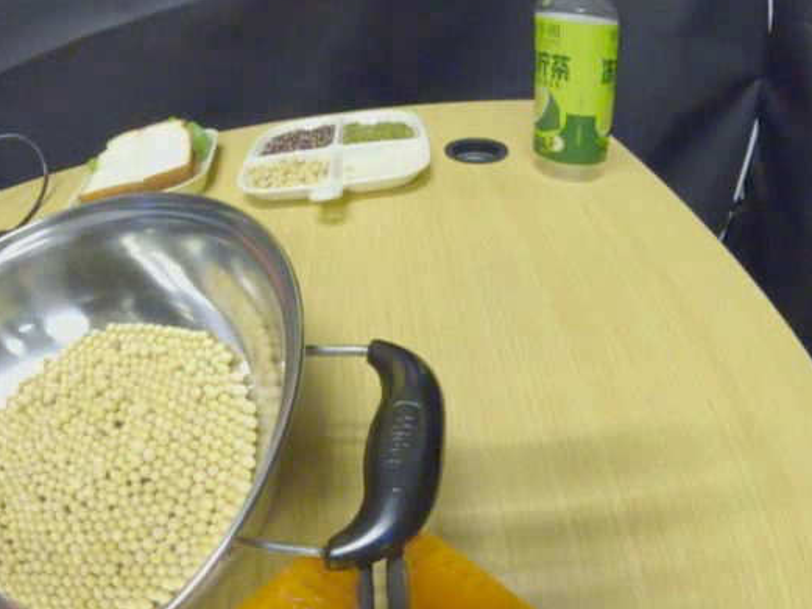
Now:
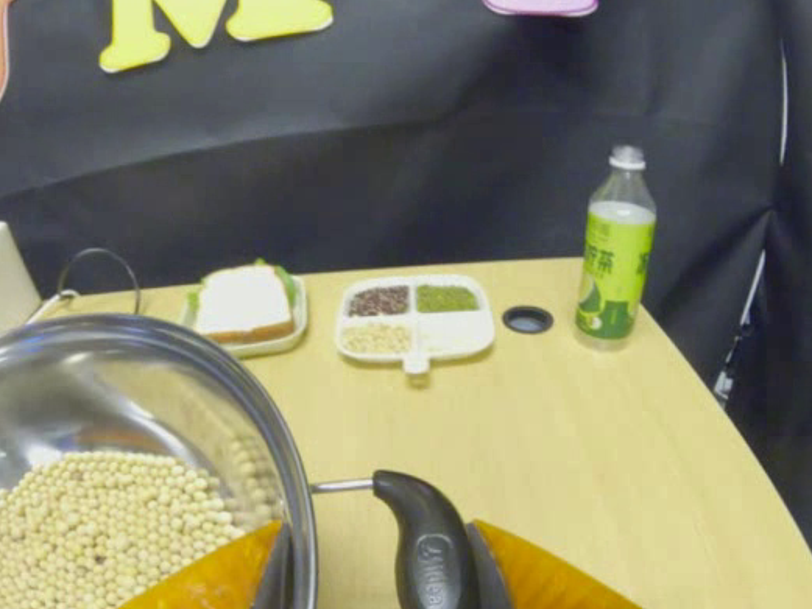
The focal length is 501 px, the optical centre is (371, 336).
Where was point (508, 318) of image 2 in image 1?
[453, 150]
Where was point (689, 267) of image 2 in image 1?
[674, 127]
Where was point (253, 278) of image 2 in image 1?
[157, 133]
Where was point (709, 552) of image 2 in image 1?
[739, 429]
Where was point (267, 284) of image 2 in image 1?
[171, 136]
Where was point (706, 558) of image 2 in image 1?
[736, 438]
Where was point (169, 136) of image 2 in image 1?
[82, 18]
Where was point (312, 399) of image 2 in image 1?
hidden
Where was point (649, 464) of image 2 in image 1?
[641, 307]
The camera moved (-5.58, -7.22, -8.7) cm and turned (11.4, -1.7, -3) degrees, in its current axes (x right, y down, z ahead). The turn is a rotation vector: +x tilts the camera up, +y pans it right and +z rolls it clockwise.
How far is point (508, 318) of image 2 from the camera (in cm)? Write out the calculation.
Match in image 1: (453, 150)
Lens distortion: too large to triangulate
Depth: about 52.6 cm
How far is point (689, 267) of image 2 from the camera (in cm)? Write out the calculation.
Match in image 1: (674, 127)
Lens distortion: too large to triangulate
Depth: about 74.1 cm
